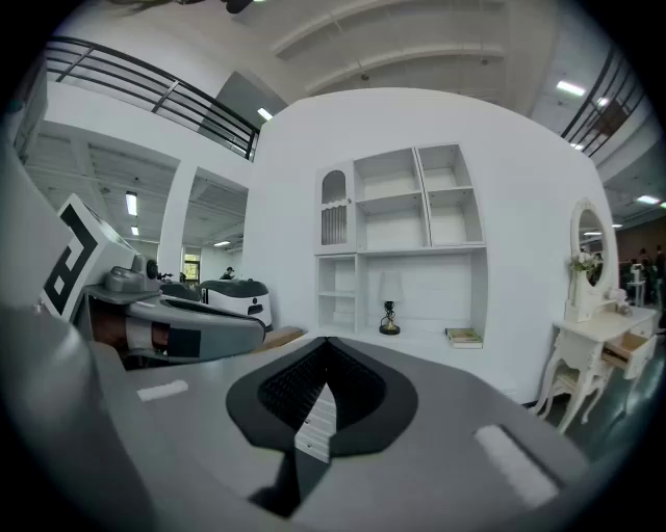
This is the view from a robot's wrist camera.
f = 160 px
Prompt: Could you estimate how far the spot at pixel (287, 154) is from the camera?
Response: 165.5 cm or so.

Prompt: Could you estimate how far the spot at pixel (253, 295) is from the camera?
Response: 120.4 cm or so.

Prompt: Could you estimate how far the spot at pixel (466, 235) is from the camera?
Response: 79.7 cm or so.

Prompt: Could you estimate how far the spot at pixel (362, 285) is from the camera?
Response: 98.8 cm or so.

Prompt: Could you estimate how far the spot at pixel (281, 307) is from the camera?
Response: 150.7 cm or so.

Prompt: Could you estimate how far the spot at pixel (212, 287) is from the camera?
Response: 108.5 cm or so.

